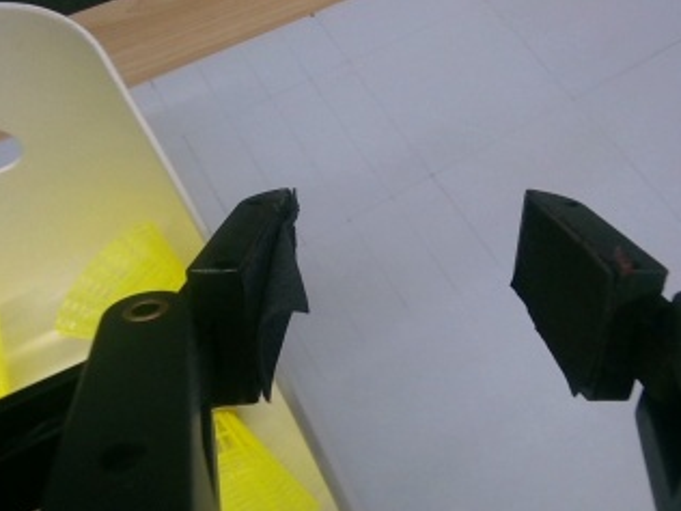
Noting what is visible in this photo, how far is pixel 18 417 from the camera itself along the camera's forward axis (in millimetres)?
72

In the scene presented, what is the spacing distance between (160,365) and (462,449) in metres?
0.21

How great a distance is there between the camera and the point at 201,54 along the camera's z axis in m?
0.33

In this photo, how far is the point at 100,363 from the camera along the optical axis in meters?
0.07

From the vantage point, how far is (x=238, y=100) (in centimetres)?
31.0

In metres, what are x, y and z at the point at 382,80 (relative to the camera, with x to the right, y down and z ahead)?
(0.029, -0.118, 0.315)

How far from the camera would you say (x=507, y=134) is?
0.982 feet

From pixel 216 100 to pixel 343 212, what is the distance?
114 millimetres

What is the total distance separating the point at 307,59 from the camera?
0.32 m

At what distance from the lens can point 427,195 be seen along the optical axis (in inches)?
11.24

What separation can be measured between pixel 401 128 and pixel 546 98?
105 mm

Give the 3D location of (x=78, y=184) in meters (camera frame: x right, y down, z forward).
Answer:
(-0.112, -0.031, 0.212)

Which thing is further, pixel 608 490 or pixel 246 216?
pixel 608 490

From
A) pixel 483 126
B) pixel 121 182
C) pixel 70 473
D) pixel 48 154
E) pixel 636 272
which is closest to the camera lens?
pixel 70 473

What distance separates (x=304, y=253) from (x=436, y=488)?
0.470 ft

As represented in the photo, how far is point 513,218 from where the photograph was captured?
27.9 centimetres

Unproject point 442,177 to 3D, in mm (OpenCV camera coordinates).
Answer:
(65, -49, 289)

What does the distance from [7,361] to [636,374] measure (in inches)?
10.89

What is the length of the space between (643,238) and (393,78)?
0.19 m

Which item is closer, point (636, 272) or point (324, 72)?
point (636, 272)

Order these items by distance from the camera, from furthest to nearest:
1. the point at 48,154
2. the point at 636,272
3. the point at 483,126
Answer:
the point at 483,126 > the point at 48,154 > the point at 636,272

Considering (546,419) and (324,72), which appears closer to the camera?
(546,419)

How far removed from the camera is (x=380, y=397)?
246 millimetres
